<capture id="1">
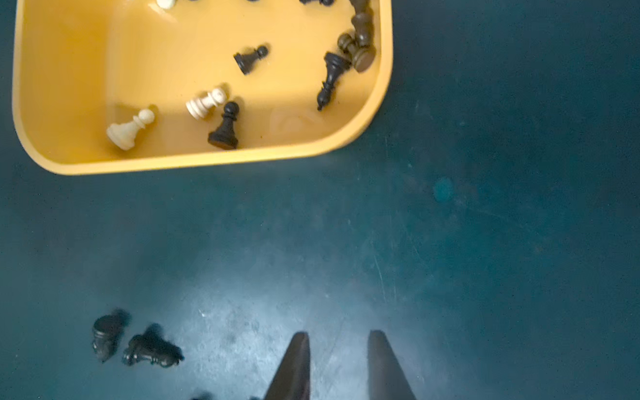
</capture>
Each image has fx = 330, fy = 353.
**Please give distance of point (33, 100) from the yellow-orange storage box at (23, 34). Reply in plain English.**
About 41 millimetres apart.

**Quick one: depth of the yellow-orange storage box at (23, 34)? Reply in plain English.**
212 millimetres from the camera.

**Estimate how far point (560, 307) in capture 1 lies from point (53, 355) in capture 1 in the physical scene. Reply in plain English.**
Around 386 millimetres.

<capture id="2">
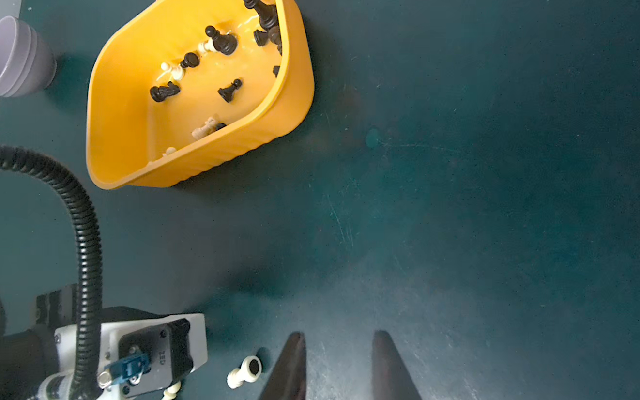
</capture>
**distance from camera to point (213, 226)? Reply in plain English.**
334 millimetres, roughly.

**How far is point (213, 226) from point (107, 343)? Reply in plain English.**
~138 millimetres

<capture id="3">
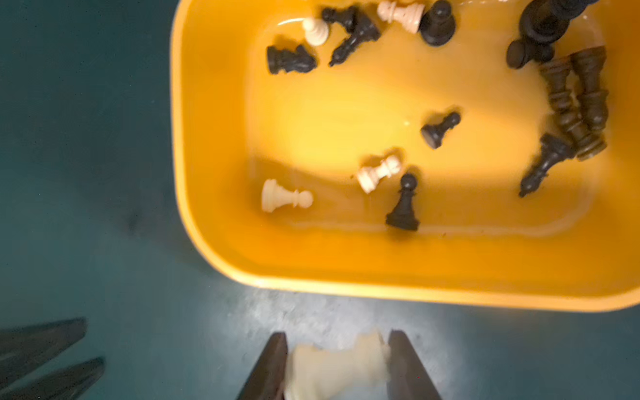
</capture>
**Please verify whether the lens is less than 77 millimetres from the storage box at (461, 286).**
Nope.

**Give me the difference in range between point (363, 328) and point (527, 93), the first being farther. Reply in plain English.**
It's 49 millimetres farther away.

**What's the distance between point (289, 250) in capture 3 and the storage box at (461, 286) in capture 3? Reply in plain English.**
approx 95 millimetres

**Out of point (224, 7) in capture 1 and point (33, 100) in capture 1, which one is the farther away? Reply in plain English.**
Point (224, 7) in capture 1 is further.

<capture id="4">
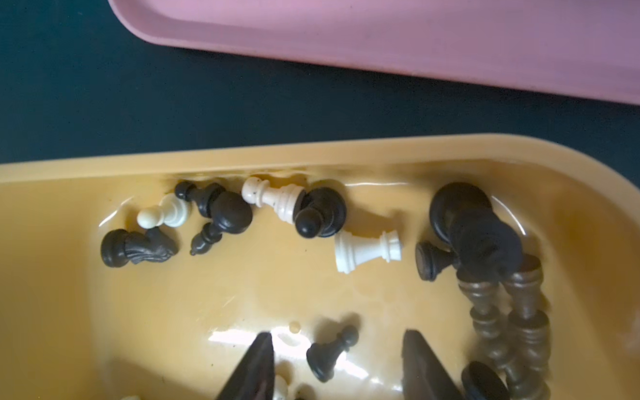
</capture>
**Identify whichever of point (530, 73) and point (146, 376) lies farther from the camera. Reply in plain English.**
Point (146, 376) is more distant.

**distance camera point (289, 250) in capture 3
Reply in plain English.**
Roughly 198 millimetres from the viewpoint.

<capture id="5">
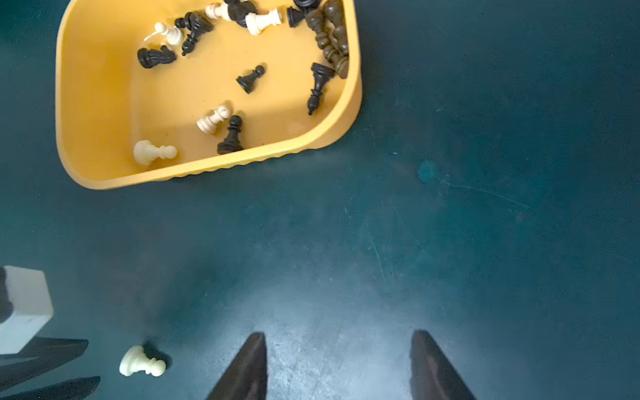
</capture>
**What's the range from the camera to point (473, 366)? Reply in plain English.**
Close to 227 millimetres.

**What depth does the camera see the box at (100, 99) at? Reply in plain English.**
284 millimetres or so.

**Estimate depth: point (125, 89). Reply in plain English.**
Roughly 305 millimetres from the viewpoint.

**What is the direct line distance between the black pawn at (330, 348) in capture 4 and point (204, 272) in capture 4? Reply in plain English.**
Somewhere around 73 millimetres.

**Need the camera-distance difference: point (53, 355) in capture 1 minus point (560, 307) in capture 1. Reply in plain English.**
85 millimetres behind.

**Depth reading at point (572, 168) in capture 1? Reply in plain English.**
Depth: 203 millimetres.

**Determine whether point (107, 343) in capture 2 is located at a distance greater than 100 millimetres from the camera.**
Yep.

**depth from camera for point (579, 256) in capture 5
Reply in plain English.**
Close to 209 millimetres.

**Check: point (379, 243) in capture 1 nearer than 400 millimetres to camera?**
Yep.

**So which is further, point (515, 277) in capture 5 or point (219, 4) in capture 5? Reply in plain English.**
Looks like point (219, 4) in capture 5.

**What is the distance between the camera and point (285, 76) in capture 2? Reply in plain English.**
Estimated at 239 millimetres.

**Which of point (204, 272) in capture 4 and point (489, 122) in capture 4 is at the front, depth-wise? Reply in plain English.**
point (489, 122) in capture 4

